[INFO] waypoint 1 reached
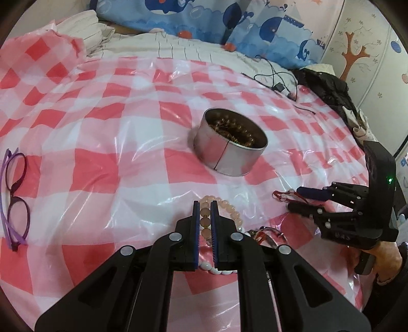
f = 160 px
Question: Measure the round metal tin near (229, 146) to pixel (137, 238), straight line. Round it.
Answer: 0.14 metres

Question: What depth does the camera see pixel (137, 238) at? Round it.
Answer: 0.12 metres

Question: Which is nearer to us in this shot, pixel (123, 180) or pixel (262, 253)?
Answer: pixel (262, 253)

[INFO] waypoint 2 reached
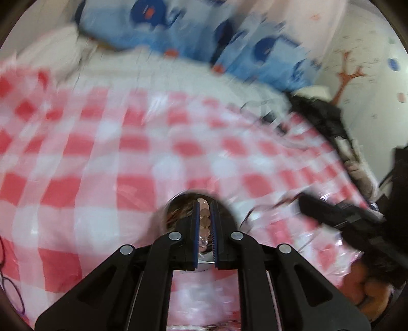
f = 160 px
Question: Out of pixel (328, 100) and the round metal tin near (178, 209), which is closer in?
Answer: the round metal tin near (178, 209)

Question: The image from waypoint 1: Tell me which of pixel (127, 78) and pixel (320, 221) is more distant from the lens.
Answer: pixel (127, 78)

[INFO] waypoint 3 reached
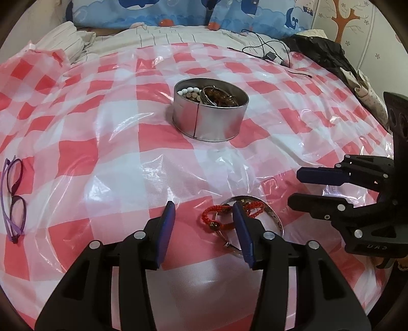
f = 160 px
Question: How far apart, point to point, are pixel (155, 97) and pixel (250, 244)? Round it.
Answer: 0.23 metres

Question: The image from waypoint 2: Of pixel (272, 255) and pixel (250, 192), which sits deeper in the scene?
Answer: pixel (250, 192)

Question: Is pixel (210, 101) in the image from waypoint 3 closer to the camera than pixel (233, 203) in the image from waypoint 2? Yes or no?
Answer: yes

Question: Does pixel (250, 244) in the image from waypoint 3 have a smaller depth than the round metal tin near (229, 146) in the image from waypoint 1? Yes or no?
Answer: yes

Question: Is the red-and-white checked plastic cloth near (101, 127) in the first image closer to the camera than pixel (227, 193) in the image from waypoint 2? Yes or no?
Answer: yes

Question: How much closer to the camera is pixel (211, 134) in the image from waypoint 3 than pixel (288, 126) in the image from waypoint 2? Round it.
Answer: 0.48 metres

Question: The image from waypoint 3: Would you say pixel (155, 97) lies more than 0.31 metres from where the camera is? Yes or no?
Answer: no

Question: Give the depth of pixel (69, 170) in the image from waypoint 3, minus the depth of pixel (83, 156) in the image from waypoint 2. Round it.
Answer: -0.09 metres

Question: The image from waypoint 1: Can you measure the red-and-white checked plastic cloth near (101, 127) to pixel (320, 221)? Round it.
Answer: 0.29 metres

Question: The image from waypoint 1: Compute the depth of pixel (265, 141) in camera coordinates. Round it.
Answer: 0.21 metres

